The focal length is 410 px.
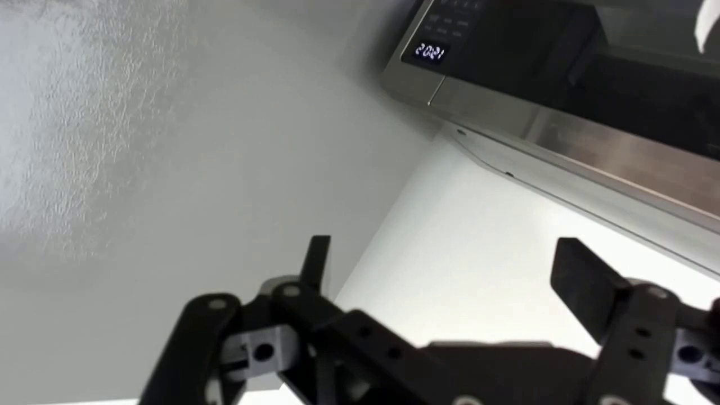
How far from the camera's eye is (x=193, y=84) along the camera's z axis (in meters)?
0.389

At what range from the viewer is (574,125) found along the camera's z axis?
0.302 m

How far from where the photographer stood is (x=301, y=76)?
17.38 inches

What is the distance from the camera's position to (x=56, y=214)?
0.374m

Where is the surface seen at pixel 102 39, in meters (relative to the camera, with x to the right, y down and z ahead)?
(-0.215, -0.136, 0.341)

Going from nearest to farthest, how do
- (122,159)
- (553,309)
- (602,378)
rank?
(602,378), (122,159), (553,309)

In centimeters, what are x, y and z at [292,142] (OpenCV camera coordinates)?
(-8.0, -7.0, 46.9)

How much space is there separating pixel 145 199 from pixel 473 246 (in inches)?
15.75

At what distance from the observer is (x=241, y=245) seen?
490 millimetres

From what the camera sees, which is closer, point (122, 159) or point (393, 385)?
point (393, 385)

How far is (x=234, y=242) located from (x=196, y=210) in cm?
6.2

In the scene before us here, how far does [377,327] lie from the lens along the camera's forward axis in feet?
0.301

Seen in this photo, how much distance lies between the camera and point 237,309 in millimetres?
106

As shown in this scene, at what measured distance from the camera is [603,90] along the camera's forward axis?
296mm

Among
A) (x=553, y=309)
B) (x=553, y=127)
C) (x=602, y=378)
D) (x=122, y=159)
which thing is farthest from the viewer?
(x=553, y=309)

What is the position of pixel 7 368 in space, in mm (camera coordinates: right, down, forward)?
(-349, 162, 406)

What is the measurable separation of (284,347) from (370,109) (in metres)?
0.422

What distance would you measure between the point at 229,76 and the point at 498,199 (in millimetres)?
366

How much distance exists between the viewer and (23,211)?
0.359 metres

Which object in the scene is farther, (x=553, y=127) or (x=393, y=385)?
(x=553, y=127)

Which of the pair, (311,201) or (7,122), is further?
(311,201)

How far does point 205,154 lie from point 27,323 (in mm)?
233

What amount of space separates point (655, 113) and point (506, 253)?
0.290m
